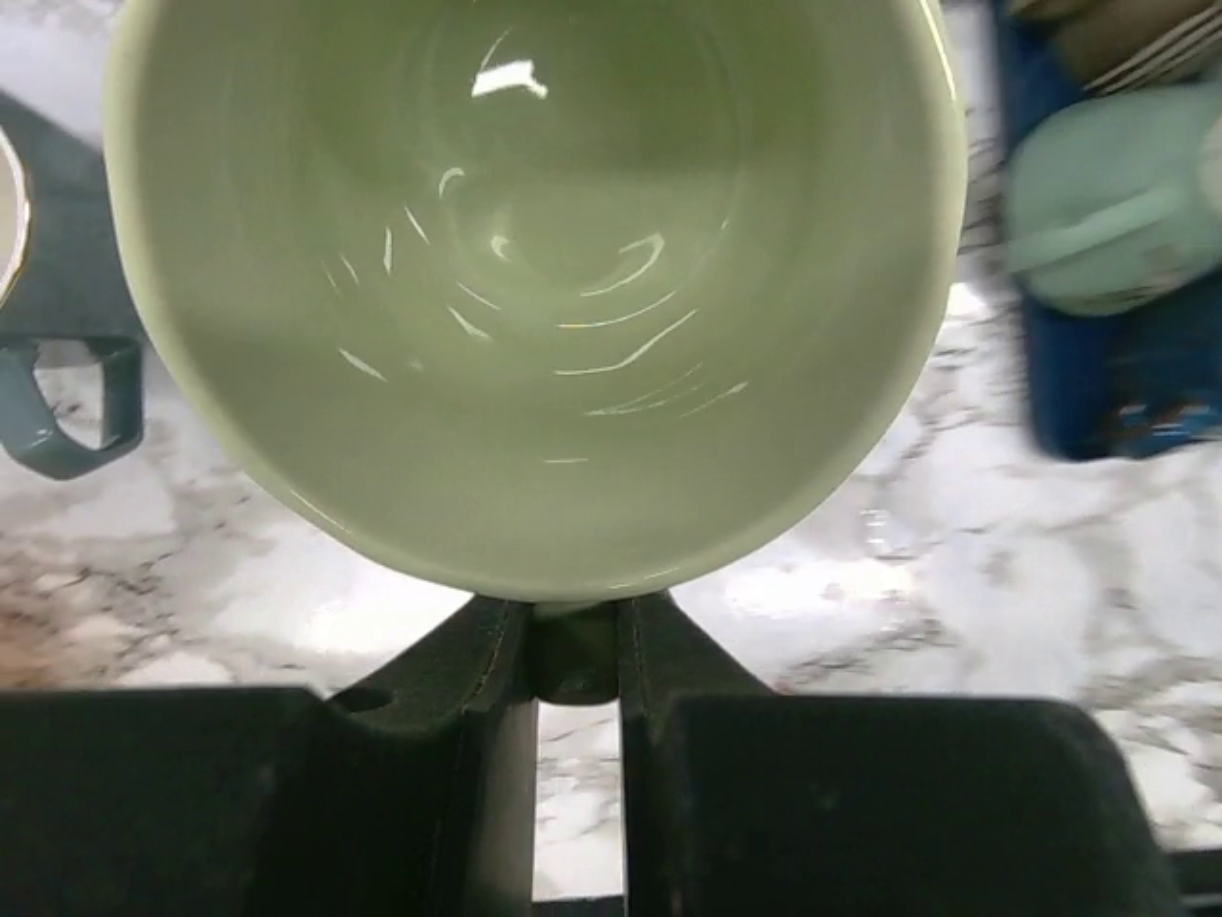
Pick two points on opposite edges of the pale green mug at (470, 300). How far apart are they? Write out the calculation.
Real span ~ 9.8 cm
Endpoints: (136, 300), (944, 300)
Span in the image = 944 - 136 = 808 px
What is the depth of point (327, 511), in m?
0.093
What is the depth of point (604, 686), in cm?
11.9
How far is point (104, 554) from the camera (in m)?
0.301
